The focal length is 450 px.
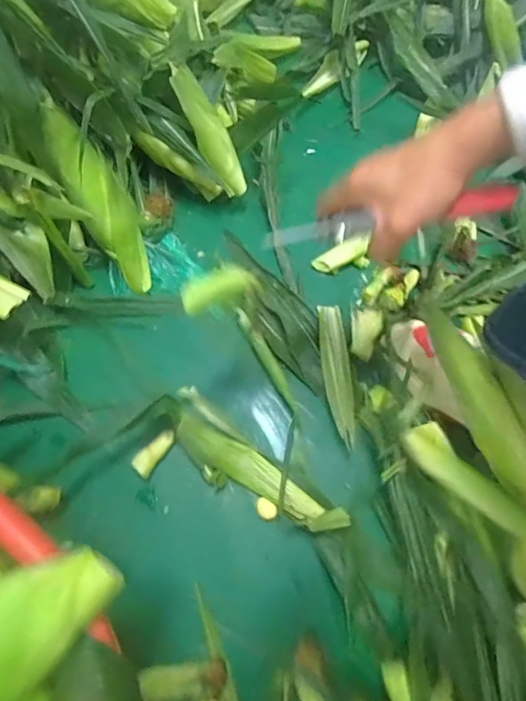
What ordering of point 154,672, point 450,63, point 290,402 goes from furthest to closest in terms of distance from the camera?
1. point 450,63
2. point 290,402
3. point 154,672

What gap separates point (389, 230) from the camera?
1.046 feet

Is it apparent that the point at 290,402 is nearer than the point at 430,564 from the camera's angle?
No

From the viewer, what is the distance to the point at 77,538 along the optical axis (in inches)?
18.35

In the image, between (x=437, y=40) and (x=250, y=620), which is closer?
(x=250, y=620)

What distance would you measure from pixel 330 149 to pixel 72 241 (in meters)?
0.404

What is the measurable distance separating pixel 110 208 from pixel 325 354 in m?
0.320

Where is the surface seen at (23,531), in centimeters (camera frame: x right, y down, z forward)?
(-16.2, 12.2, 30.4)

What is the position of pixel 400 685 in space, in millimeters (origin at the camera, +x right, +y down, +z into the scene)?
(124, 301, 406)

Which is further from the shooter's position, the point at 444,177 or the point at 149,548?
the point at 149,548

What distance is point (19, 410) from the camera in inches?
20.98

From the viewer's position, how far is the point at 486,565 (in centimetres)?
42.0

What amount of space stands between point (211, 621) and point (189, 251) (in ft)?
1.449

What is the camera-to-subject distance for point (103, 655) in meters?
0.273

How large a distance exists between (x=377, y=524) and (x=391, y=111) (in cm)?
61.4

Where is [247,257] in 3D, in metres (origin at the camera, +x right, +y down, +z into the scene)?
(-0.021, -0.124, 0.606)

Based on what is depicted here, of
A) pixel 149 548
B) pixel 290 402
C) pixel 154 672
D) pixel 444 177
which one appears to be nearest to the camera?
pixel 444 177

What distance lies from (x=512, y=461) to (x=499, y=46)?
0.629m

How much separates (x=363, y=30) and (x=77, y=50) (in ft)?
1.566

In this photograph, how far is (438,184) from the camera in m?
0.305

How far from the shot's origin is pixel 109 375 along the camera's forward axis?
0.543 m

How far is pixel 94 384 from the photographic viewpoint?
54.1 centimetres

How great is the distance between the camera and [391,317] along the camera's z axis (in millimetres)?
570
